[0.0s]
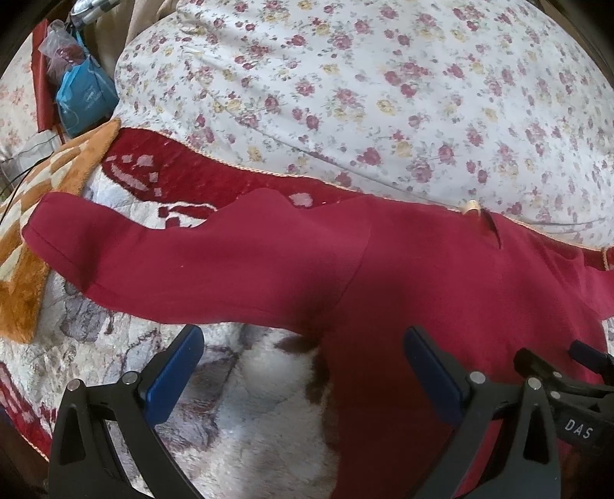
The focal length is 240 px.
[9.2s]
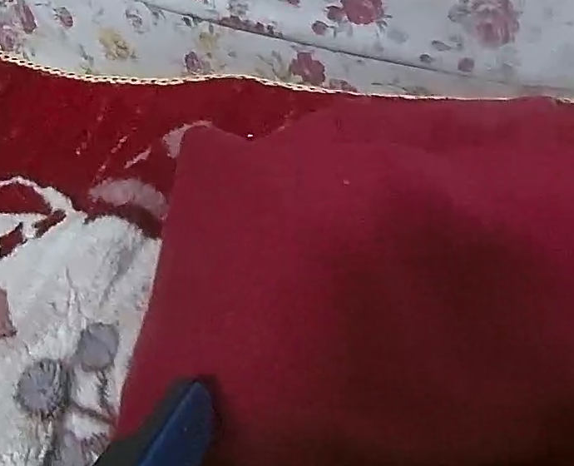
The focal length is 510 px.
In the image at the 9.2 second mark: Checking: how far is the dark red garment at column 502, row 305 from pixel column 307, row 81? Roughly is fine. 22 centimeters.
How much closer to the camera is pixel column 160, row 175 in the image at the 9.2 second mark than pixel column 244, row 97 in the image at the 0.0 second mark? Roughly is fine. 6 centimeters.
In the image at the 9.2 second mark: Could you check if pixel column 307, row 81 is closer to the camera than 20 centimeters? No.
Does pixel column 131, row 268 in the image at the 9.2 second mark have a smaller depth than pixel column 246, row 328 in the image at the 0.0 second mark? No.
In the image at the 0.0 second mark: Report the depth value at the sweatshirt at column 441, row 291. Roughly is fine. 14 centimeters.
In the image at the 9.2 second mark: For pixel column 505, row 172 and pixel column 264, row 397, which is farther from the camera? Pixel column 505, row 172.
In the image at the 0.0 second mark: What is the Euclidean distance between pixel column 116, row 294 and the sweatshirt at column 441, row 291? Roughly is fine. 29 centimeters.
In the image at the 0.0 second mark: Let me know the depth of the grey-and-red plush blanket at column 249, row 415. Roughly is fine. 12 centimeters.
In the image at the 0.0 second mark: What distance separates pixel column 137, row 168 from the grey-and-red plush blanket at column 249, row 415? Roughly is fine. 33 centimeters.
